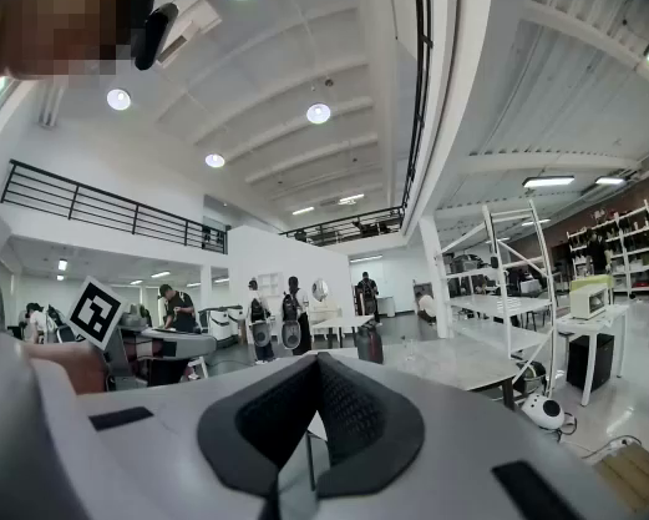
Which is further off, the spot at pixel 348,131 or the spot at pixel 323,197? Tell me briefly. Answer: That's the spot at pixel 323,197.
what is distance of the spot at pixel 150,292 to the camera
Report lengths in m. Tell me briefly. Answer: The camera is 5.42 meters from the spot at pixel 150,292.
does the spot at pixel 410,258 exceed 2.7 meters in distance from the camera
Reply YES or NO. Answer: YES.
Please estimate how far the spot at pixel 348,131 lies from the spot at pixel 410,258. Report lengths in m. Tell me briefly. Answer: Close to 4.89 meters.
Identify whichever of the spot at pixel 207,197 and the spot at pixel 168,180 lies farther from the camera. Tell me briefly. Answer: That would be the spot at pixel 207,197.
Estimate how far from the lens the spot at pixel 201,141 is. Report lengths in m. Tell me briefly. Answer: That's 4.83 meters.
